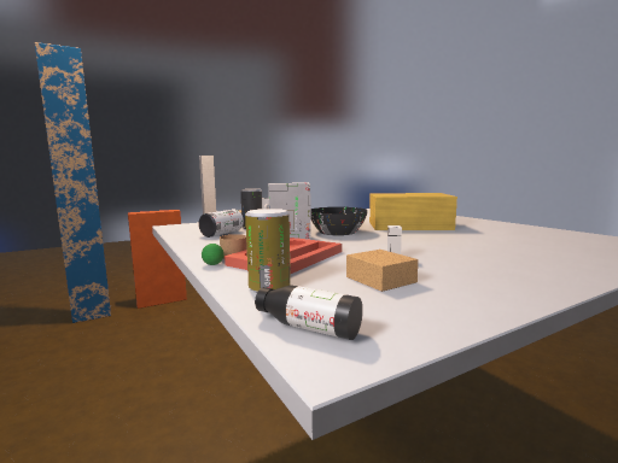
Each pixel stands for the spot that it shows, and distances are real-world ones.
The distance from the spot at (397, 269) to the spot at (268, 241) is 20.4 cm.
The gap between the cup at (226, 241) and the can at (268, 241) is 15.6 cm.
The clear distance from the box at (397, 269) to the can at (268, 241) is 10.3 cm.
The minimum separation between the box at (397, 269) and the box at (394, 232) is 7.7 cm.
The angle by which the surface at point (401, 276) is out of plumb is 0°.
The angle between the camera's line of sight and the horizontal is 10°.
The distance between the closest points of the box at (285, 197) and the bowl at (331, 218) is 1.4 cm.
